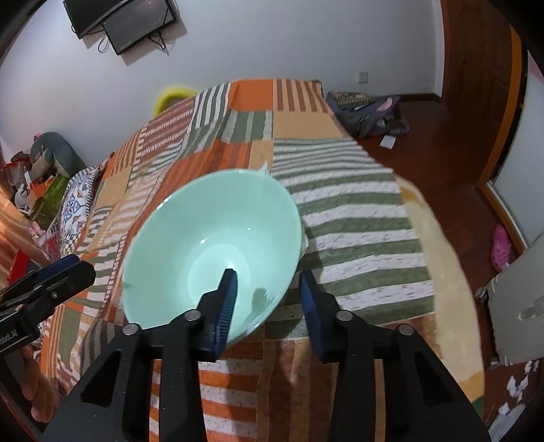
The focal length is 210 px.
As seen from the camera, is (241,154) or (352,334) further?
(241,154)

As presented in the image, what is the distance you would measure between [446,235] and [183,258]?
992 millimetres

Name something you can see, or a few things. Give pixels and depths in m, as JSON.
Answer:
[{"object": "striped patchwork bedspread", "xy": [346, 217], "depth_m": 0.179}, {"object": "bowl", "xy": [211, 251], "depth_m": 0.199}]

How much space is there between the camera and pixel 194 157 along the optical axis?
355mm

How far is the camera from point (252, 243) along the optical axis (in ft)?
0.61

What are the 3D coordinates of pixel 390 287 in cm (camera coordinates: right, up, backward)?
(9.6, -4.7, -13.7)

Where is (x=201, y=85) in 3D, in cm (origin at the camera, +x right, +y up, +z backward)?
(-39.9, 86.1, -103.4)

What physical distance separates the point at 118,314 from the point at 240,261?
0.16 metres

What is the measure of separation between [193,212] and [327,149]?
0.22 metres

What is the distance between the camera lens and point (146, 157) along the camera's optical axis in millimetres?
503

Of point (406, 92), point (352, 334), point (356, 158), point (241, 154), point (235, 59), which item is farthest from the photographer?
point (406, 92)

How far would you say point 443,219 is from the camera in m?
0.71

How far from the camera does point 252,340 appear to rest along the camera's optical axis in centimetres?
14.2

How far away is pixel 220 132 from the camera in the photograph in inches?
14.59

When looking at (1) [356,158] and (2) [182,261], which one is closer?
(2) [182,261]

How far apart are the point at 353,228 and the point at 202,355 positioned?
153mm

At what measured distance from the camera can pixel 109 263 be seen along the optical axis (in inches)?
10.04

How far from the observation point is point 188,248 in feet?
0.66
